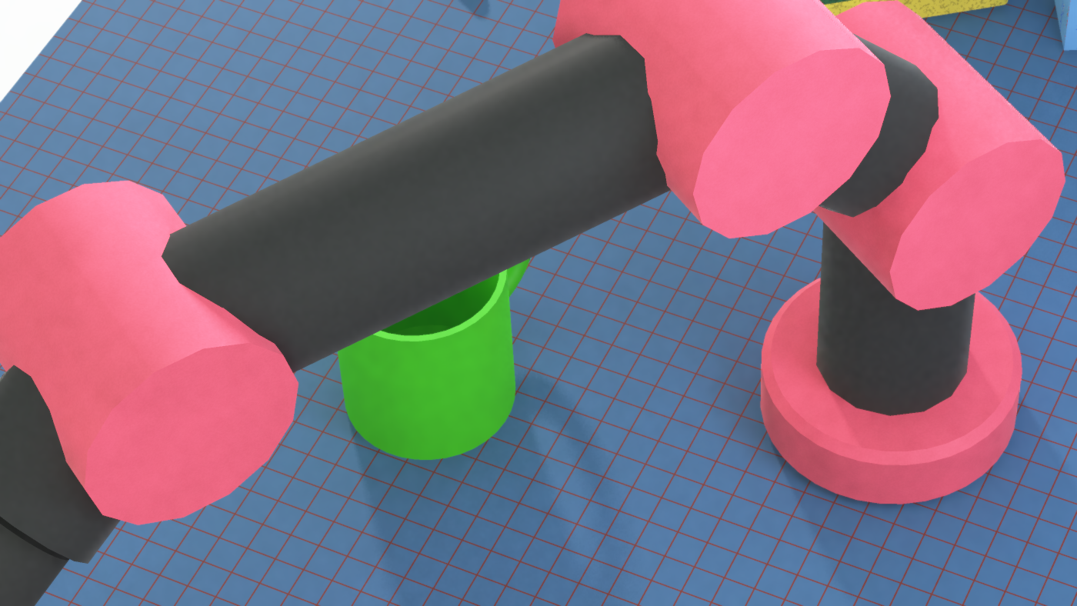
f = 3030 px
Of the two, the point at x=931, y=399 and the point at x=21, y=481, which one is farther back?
The point at x=931, y=399

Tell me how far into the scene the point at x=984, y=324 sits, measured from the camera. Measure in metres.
1.29 m

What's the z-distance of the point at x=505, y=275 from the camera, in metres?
1.26 m

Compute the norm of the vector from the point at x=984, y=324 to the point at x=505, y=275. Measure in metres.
0.21 m

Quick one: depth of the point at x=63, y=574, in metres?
1.27 m

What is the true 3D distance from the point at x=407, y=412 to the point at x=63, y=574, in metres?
0.16 m

